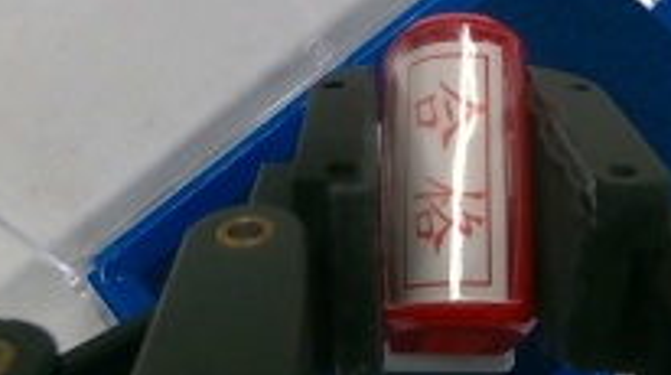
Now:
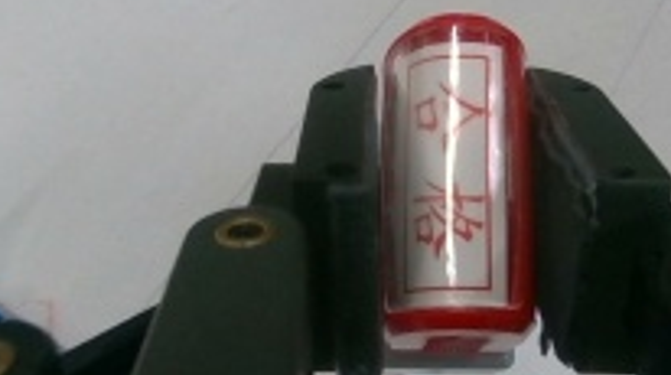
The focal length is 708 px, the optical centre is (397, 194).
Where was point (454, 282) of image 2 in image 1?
moved
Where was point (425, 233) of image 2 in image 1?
moved
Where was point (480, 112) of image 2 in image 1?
moved
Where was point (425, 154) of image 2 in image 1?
moved
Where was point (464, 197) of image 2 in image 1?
moved
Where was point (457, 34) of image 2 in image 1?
moved
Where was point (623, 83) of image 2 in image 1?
out of view
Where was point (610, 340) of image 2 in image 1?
on the gripper
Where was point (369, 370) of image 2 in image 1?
on the gripper
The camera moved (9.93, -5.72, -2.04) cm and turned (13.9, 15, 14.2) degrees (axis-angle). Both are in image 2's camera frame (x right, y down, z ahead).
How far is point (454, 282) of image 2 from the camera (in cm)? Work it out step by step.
Match in image 1: it moved, so can't triangulate
Estimated depth ≈ 9.6 cm
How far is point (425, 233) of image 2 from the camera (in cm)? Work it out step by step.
Match in image 1: it moved, so can't triangulate
Estimated depth ≈ 9.9 cm
